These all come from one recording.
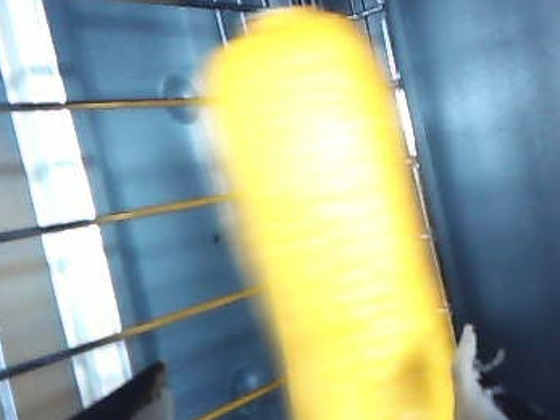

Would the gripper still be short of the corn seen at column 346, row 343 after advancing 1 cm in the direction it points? yep
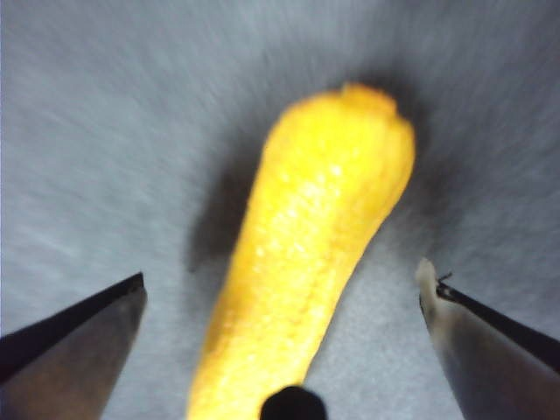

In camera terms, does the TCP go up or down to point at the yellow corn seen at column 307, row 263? Move up in the image.
